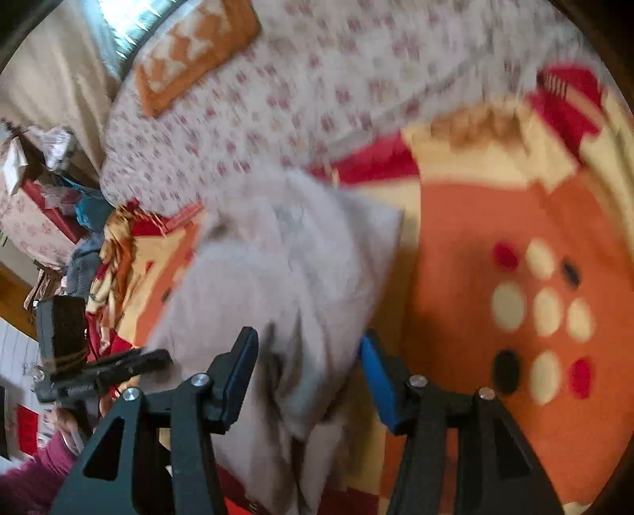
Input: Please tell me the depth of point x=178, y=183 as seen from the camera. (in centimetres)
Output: 56.1 cm
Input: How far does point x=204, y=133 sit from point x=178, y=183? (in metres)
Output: 0.167 m
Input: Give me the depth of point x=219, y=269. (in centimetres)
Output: 19.9 cm
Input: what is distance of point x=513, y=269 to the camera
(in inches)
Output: 5.9 in
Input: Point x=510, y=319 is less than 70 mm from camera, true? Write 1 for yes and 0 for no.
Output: 0
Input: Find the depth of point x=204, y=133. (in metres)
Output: 0.465 m
